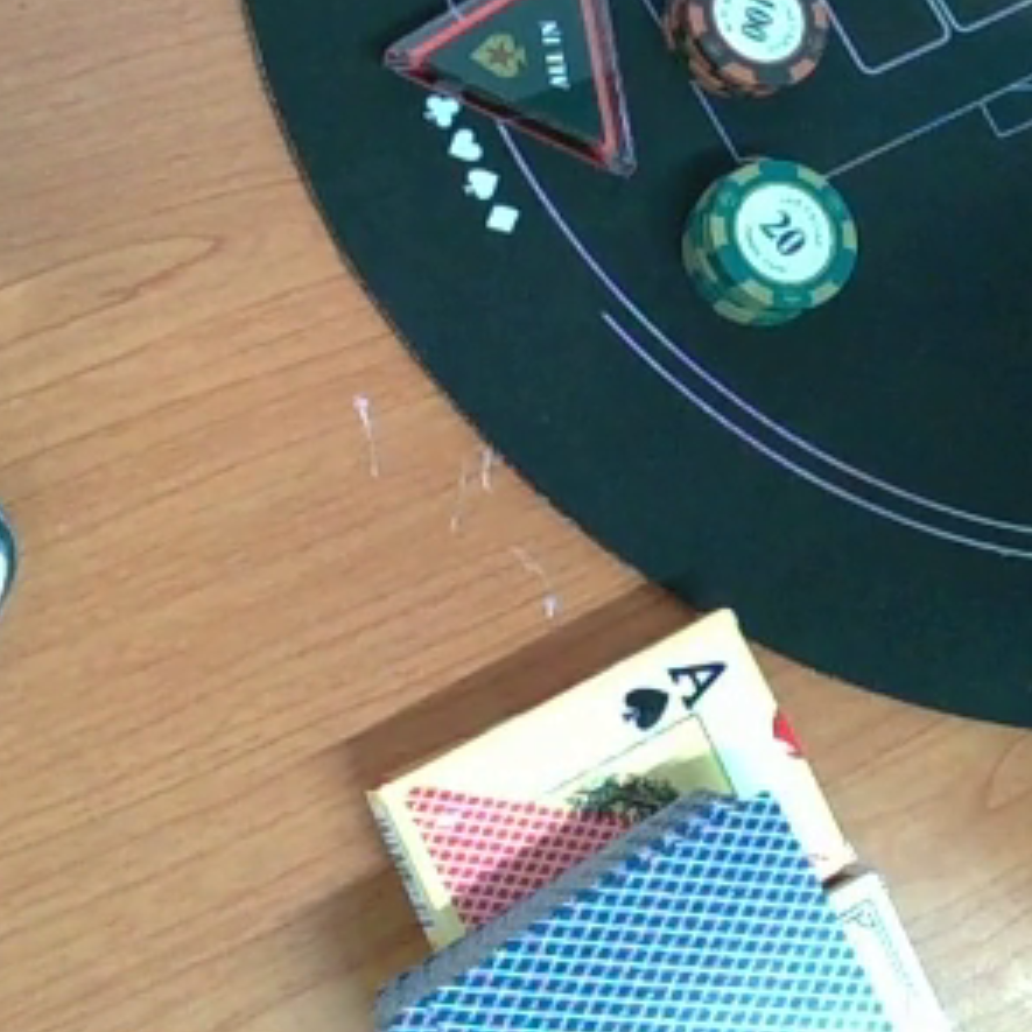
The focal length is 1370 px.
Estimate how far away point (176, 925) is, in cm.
29.6
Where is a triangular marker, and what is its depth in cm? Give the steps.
Position in the image: (522, 47)
Edge pixels: (422, 84), (615, 50)
Span in pixels = √((615 − 422)² + (84 − 50)²) = 196 px
True span ≈ 5.3 cm
Distance = focal length × true span / span in pixels = 1370 × 5.3 / 196 = 37.0 cm
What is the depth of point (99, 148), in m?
0.332
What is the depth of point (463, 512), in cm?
33.3
